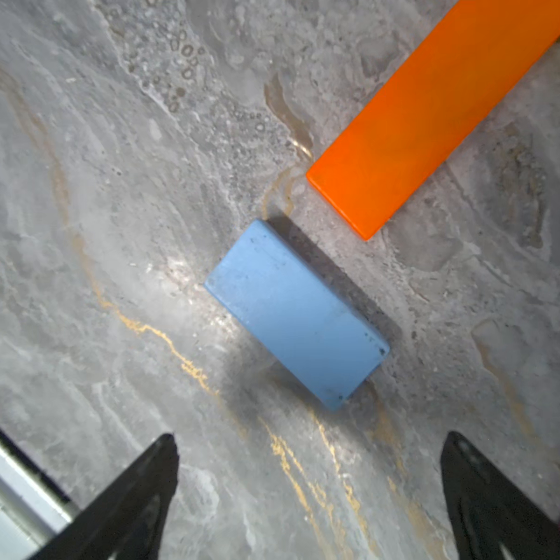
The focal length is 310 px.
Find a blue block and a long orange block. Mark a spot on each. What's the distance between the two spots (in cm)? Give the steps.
Blue block: pixel (265, 284), depth ≈ 10.4 cm
Long orange block: pixel (489, 39), depth ≈ 9.4 cm
Gap in the image plane ≈ 9.8 cm
Depth gap = 10.4 - 9.4 = 1.0 cm
Straight-line distance = √(gap in the image plane² + depth gap²) = √(9.8² + 1.0²) = 9.9 cm
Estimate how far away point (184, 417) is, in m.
0.124
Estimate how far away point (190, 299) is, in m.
0.120
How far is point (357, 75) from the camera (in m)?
0.110
